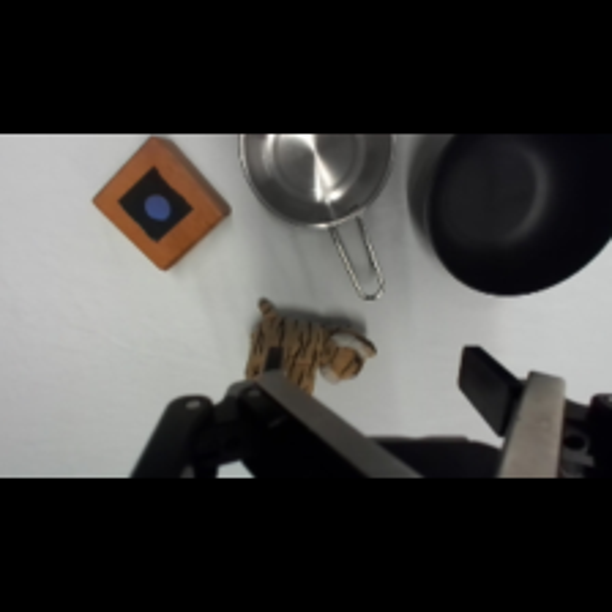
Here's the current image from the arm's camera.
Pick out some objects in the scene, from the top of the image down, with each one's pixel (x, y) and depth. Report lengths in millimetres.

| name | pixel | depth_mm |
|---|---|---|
| stainless steel pot | [321, 181] | 335 |
| orange wooden block | [159, 200] | 305 |
| black pan | [506, 214] | 349 |
| brown toy tiger | [310, 348] | 345 |

